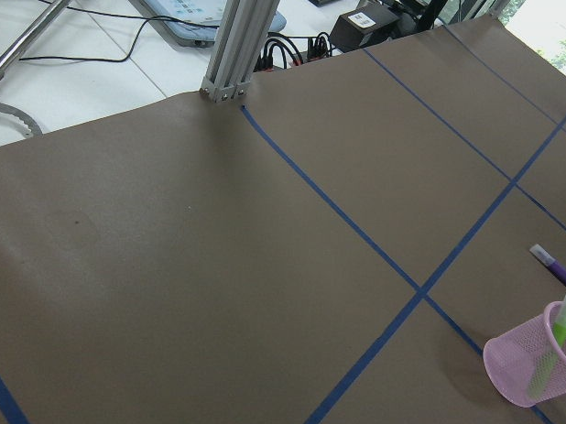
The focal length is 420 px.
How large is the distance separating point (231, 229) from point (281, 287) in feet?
0.283

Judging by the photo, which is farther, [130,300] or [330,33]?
[330,33]

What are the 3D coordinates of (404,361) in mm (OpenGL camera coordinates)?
(132, -163, -461)

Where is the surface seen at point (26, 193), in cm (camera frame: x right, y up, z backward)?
(-24.8, 1.8, -41.2)

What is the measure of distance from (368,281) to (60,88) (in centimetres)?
53.7

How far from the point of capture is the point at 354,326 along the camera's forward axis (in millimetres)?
463

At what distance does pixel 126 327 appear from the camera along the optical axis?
374 millimetres

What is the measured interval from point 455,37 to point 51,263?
1.129 metres

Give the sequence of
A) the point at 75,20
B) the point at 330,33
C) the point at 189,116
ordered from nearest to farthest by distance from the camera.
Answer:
the point at 189,116 → the point at 75,20 → the point at 330,33

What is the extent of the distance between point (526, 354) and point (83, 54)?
2.536 feet

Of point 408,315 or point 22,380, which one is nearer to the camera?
point 22,380

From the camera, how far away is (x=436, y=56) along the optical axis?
100.0cm

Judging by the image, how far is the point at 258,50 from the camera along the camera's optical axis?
0.572 metres

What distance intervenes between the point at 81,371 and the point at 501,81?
3.647 feet

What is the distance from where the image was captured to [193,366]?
37.5 centimetres

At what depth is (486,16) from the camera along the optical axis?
135.3 cm

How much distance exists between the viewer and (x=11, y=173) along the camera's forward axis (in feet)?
1.372

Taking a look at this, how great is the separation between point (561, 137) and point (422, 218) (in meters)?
0.628

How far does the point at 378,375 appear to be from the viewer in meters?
0.438

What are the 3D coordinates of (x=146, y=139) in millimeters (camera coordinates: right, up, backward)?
(-163, 87, -510)

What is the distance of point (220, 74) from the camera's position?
560 mm

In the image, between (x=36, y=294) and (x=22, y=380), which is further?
(x=36, y=294)

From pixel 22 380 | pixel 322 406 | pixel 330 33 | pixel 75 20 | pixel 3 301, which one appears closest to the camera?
pixel 22 380
